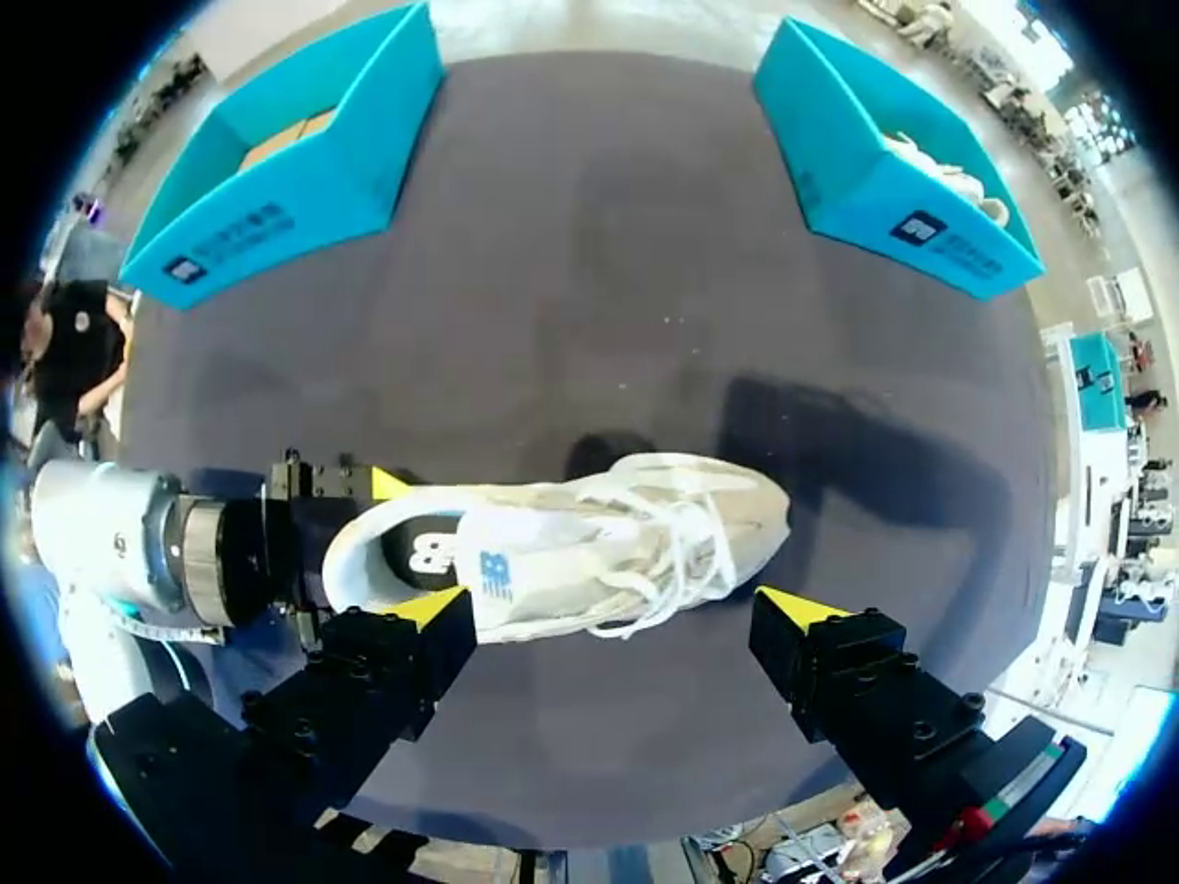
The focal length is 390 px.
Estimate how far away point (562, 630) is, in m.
0.18
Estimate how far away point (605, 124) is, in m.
0.30
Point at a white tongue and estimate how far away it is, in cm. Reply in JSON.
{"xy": [529, 562], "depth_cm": 17.4}
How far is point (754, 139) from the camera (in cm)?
31.6
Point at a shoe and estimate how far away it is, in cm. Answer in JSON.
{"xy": [640, 542], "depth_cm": 19.1}
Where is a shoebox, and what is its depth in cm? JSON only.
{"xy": [870, 212], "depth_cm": 25.9}
